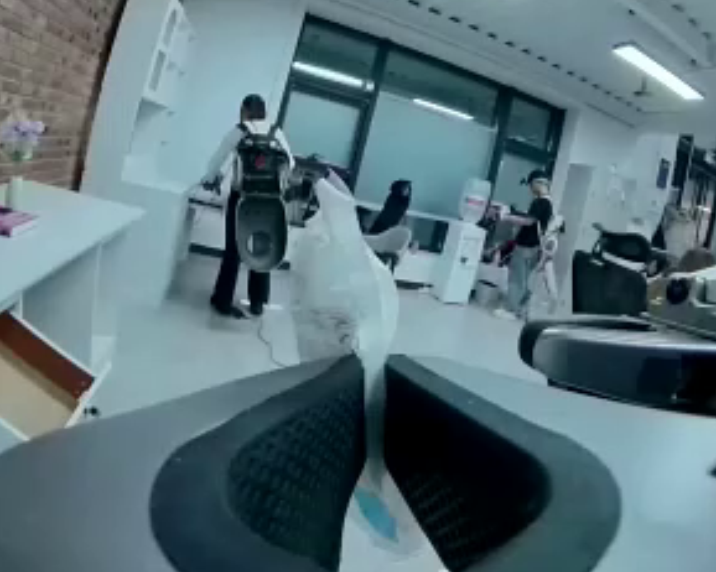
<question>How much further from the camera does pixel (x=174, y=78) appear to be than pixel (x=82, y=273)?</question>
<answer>about 1.12 m</answer>
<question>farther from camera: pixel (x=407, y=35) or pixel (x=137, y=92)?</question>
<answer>pixel (x=407, y=35)</answer>
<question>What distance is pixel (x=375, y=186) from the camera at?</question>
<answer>about 4.08 m</answer>
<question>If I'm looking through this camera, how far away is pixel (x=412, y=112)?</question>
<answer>about 3.86 m</answer>
